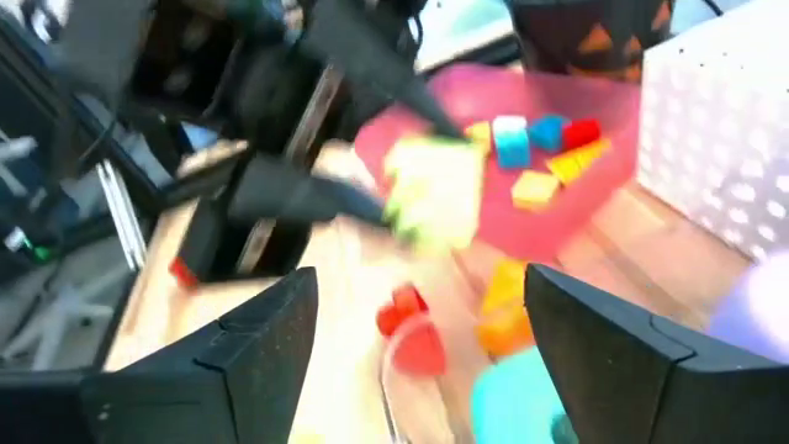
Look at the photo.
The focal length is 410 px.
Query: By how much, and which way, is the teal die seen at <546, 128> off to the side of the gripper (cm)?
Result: right 15.0cm
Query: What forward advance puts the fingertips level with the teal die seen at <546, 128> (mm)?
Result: about 334mm
